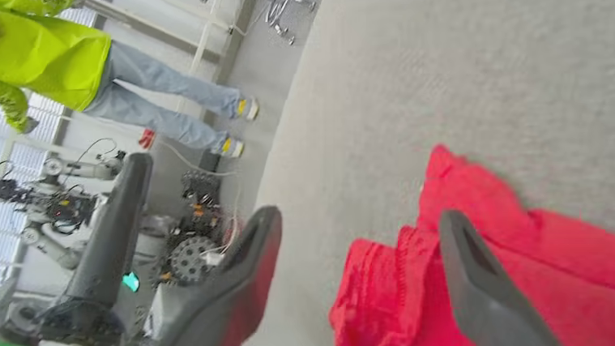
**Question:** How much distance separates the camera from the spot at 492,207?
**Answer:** The spot at 492,207 sits about 0.175 meters away.

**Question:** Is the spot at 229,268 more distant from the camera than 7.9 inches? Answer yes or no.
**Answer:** No

